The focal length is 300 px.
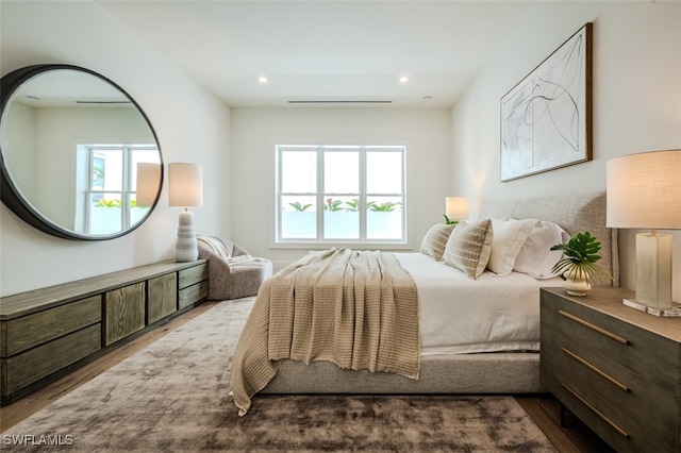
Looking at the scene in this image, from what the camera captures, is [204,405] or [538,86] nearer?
[204,405]

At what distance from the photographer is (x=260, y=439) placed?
1.36 metres

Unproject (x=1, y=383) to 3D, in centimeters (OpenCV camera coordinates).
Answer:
(-180, 83, 159)

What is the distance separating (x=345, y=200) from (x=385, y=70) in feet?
7.12

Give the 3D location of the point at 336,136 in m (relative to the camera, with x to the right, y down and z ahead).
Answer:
(-0.06, -1.50, 4.98)

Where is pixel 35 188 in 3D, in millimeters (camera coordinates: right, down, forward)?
(-2061, -255, 2023)

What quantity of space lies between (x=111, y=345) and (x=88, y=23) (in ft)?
8.55

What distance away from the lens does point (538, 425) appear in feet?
4.75

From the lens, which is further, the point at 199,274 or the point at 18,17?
the point at 199,274

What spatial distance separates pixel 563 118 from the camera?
2.16 m

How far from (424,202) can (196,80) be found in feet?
12.5

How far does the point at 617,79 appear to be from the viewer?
173 centimetres

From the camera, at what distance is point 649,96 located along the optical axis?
5.05ft

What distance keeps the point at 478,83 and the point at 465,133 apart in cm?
72

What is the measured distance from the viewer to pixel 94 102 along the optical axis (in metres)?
2.48

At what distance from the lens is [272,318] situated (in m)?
1.65

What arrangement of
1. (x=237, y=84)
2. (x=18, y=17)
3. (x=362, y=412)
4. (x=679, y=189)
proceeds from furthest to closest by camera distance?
1. (x=237, y=84)
2. (x=18, y=17)
3. (x=362, y=412)
4. (x=679, y=189)

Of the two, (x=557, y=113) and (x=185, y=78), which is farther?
(x=185, y=78)

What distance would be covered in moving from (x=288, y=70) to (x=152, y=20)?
4.70 ft

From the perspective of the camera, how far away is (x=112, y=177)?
262cm

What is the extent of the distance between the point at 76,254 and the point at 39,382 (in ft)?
3.09

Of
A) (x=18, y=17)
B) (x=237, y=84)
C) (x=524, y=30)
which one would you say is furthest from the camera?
(x=237, y=84)

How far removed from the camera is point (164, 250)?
11.1 ft
